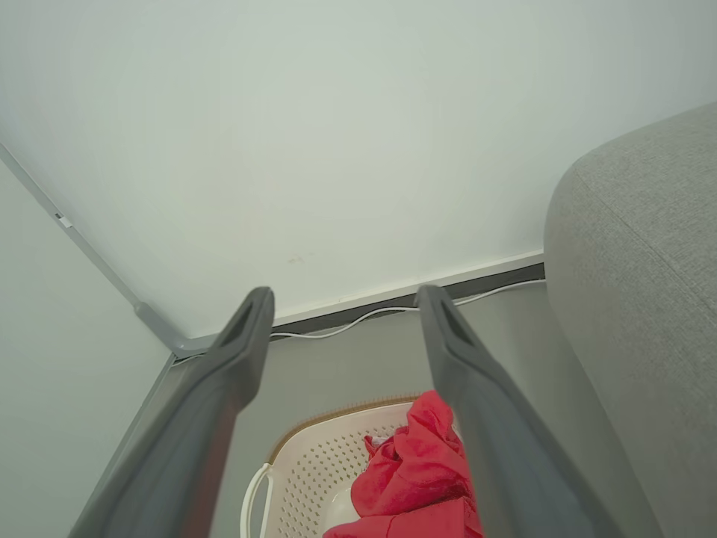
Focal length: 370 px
Query: Which is nearer to the camera, would you say: the clothing seen at 415,467 or the surface at 393,448?
Result: the clothing seen at 415,467
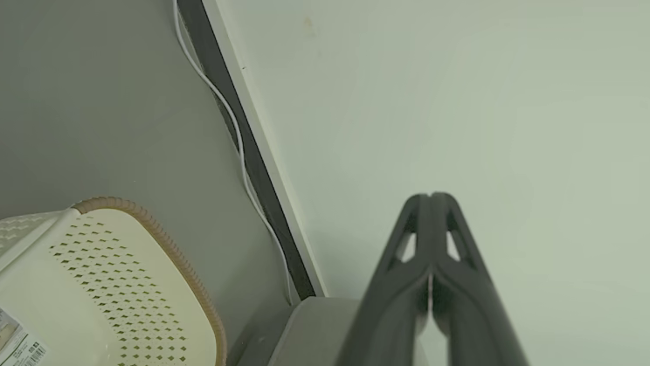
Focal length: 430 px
Query: Which is nearer to the camera, would you say: the basket seen at 75,355 or the surface at 408,163?
Result: the basket seen at 75,355
